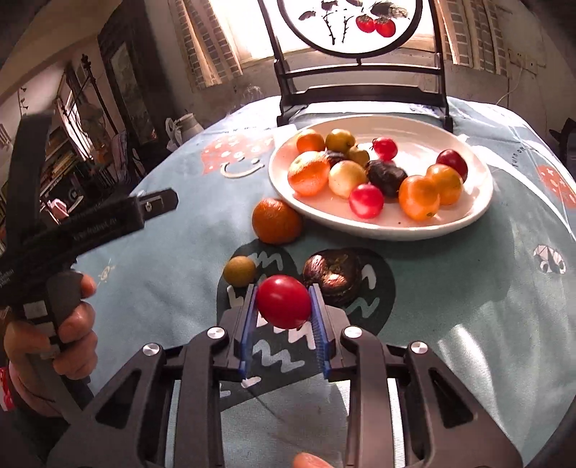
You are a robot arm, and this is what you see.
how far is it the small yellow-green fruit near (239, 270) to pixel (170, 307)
8.4 cm
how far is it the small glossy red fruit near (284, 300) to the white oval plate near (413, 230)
9.5 cm
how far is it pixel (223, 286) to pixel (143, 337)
10.0 cm
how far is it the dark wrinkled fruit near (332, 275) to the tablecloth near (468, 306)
10.8 cm
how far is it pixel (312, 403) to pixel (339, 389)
1.9 cm
